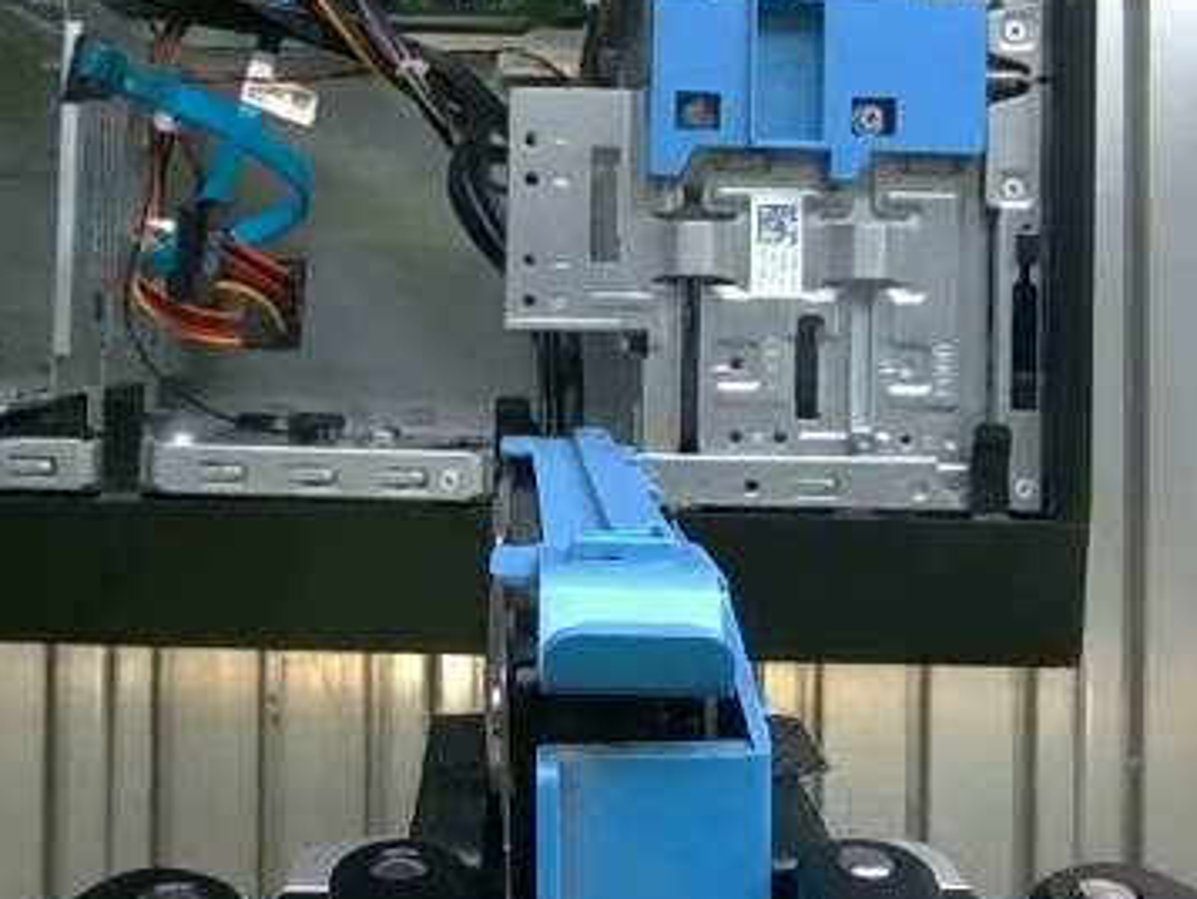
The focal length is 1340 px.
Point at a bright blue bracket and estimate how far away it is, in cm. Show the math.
Location: (853, 68)
Edge pixels: (652, 80), (987, 80)
Span in the image = 987 - 652 = 335 px
Physical span ≈ 8.1 cm
Depth = focal length * physical span / span in the image = 1340 * 8.1 / 335 = 32.4 cm
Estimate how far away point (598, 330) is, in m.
0.330
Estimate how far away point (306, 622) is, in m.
0.318
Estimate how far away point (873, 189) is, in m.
0.330
